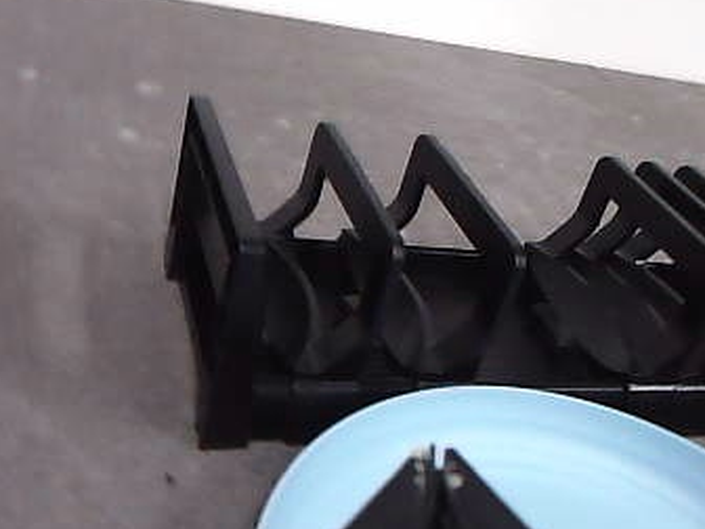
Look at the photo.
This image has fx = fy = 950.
How far back from the blue plate at (628, 521) is the rack at (588, 301) along the optical axis in cm? Number only.
9.8
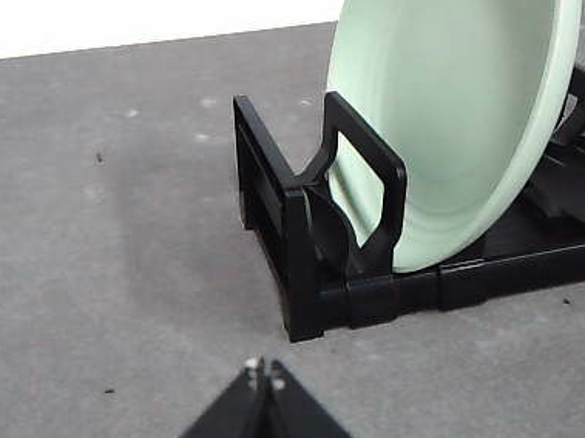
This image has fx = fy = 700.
How far back from the point at (304, 215) is the green plate at (453, 56) along the optical axis in cm? Number only.
5.5
